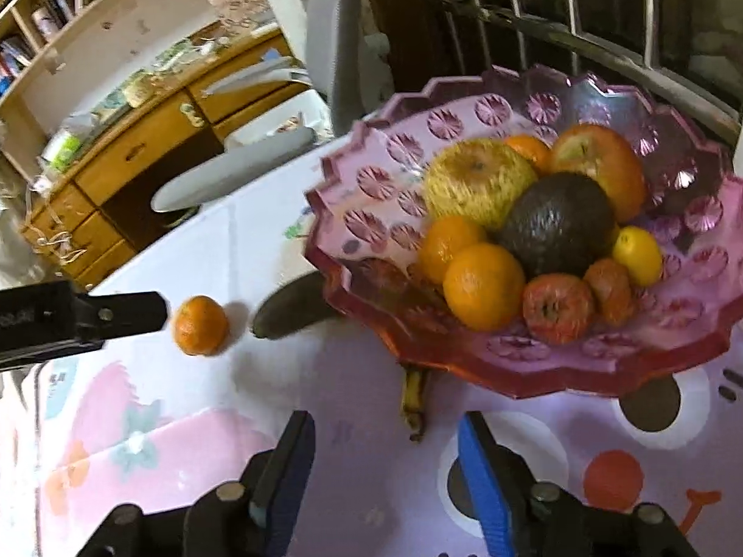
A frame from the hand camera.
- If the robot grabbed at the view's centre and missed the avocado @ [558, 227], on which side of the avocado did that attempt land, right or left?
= left
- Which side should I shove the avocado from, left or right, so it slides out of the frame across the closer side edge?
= left
